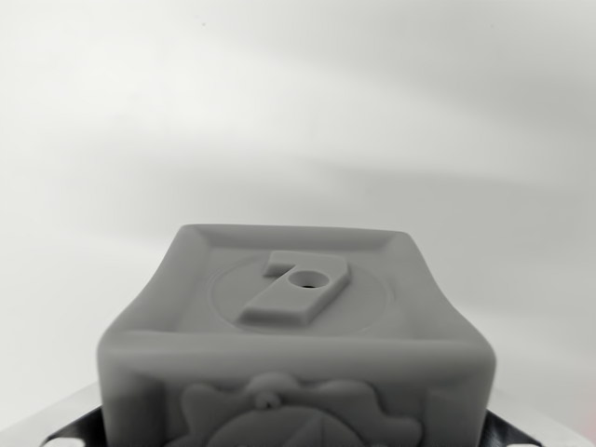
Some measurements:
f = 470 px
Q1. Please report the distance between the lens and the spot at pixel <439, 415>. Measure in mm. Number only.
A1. 74

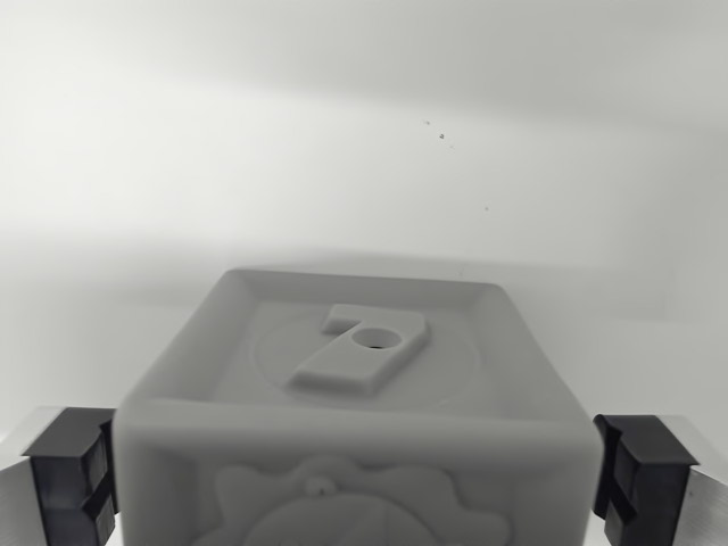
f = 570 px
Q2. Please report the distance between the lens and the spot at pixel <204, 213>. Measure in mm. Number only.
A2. 109

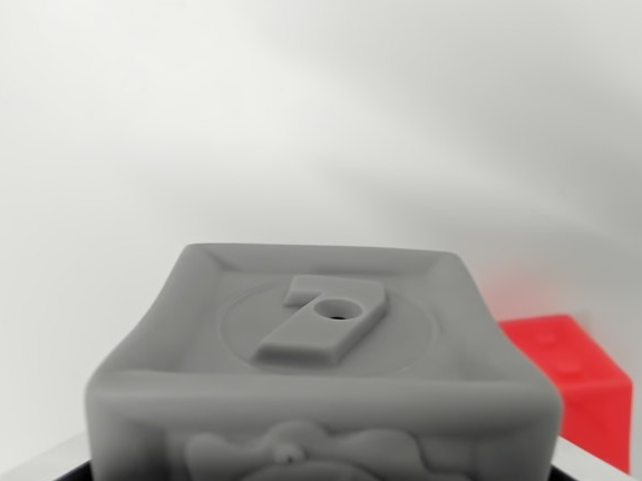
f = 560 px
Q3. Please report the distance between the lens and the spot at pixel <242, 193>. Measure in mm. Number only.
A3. 216

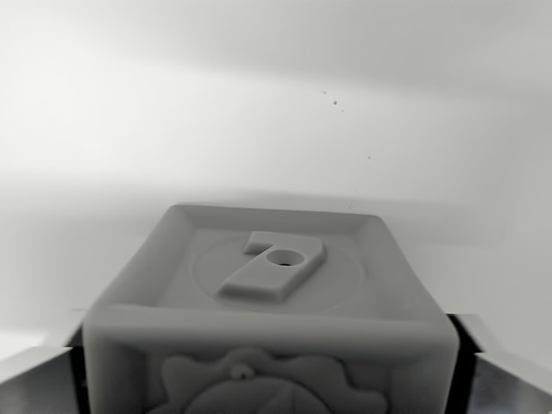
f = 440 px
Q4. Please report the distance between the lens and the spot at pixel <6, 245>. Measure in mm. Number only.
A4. 116

